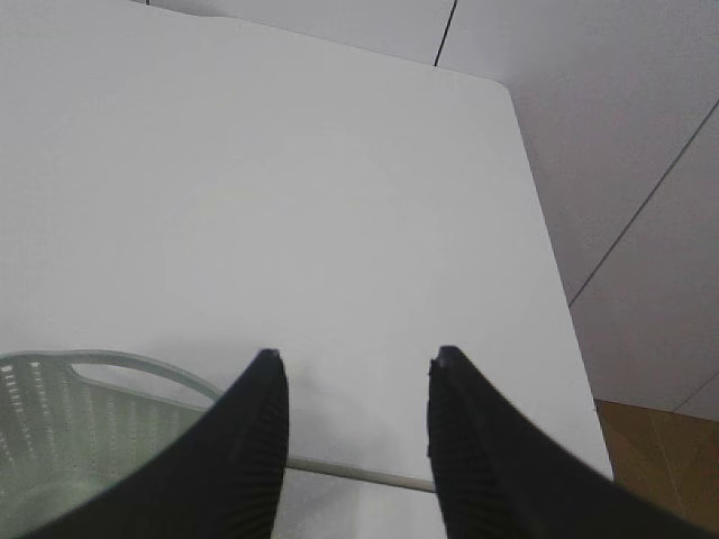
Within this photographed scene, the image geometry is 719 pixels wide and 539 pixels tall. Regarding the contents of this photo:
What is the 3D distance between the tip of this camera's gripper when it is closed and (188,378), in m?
0.158

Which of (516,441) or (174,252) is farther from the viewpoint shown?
(174,252)

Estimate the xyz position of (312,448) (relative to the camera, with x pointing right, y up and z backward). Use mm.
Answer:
(-30, -124, -341)

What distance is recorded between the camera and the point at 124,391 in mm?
266

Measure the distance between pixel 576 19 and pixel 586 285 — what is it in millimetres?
481

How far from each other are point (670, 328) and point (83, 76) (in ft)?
3.418

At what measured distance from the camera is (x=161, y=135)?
1.742ft

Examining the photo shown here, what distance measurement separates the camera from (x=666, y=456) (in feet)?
3.913

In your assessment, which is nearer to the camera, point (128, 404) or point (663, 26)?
point (128, 404)

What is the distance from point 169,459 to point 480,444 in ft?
0.144

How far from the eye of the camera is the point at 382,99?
66.9cm

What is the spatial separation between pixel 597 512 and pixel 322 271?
390mm

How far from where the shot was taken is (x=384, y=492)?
331mm

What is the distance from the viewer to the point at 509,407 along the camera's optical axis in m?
0.091

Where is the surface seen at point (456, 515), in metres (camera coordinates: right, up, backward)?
(0.016, -0.046, -0.095)

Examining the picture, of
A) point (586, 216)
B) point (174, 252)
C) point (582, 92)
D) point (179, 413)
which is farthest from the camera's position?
point (586, 216)

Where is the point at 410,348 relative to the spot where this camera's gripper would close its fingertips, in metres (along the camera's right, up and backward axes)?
(0.037, -0.050, -0.290)

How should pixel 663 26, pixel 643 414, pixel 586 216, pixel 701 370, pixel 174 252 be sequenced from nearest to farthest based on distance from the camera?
1. pixel 174 252
2. pixel 663 26
3. pixel 586 216
4. pixel 701 370
5. pixel 643 414

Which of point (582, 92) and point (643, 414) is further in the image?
point (643, 414)

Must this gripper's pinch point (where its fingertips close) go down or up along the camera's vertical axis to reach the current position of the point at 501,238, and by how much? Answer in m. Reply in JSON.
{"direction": "up", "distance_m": 0.034}

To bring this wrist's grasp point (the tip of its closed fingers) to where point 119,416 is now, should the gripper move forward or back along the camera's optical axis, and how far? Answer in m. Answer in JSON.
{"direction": "forward", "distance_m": 0.154}

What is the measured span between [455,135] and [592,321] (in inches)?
23.23

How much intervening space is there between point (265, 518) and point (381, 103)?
609 millimetres

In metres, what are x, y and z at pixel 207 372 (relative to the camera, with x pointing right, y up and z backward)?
(-0.101, -0.082, -0.363)

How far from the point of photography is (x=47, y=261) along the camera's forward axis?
40.0 cm

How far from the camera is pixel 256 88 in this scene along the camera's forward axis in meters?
0.629

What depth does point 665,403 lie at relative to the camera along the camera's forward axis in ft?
3.987
